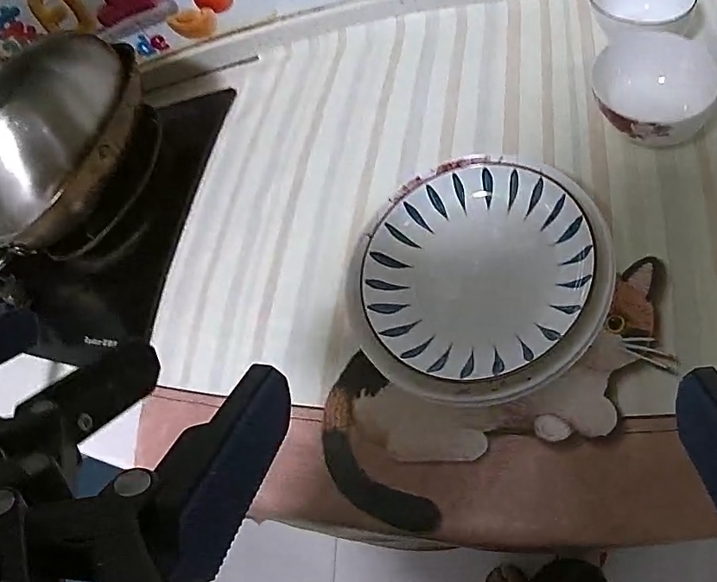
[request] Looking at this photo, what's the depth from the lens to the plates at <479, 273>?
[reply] 40.1 cm
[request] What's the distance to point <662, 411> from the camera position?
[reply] 31.8 cm
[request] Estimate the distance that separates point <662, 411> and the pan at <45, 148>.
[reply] 60.8 cm
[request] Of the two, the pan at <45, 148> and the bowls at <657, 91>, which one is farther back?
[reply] the pan
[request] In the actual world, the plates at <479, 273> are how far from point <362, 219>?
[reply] 13.8 cm
